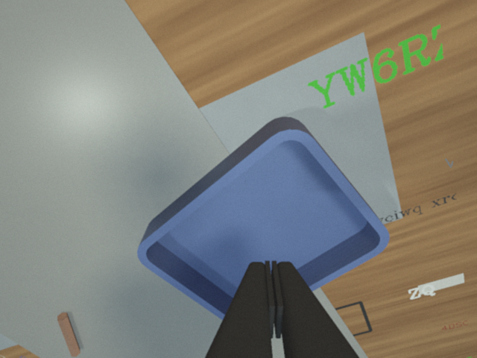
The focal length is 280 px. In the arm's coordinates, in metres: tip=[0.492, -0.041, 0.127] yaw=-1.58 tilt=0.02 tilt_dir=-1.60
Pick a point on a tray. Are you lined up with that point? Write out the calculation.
Tray: pixel (263, 219)
Going straight down, the gripper lands at: (259, 196)
Error right in the picture ≈ 0.003 m
Error up in the picture ≈ -0.018 m
Picture right, in the arm's axes = (cos(yaw), sin(yaw)) = (cos(-1.58), sin(-1.58)) = (-0.009, -1.000)
Picture up, in the arm's axes = (-sin(yaw), cos(yaw)) = (1.000, -0.009)
Move = error right · picture right + error up · picture up = 0.003 · (-0.009, -1.000) + (-0.018) · (1.000, -0.009) = (-0.018, -0.003) m
Target = tip + move = (0.492, -0.041) + (-0.018, -0.003) = (0.474, -0.044) m
Length of the move = √((-0.018)² + (-0.003)²) = 0.018 m
Lined up (within 0.02 m)? 0.018 < 0.02, so yes
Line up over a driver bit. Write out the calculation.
Driver bit: pixel (68, 334)
Going straight down, the gripper lands at: (259, 196)
Error right in the picture ≈ -0.156 m
Error up in the picture ≈ -0.127 m
Picture right, in the arm's axes = (cos(yaw), sin(yaw)) = (cos(-1.58), sin(-1.58)) = (-0.009, -1.000)
Picture up, in the arm's axes = (-sin(yaw), cos(yaw)) = (1.000, -0.009)
Move = error right · picture right + error up · picture up = -0.156 · (-0.009, -1.000) + (-0.127) · (1.000, -0.009) = (-0.126, 0.157) m
Target = tip + move = (0.492, -0.041) + (-0.126, 0.157) = (0.366, 0.116) m
Length of the move = √((-0.126)² + 0.157²) = 0.201 m
Lined up before the move (within 0.02 m)? 0.201 ≥ 0.02, so no
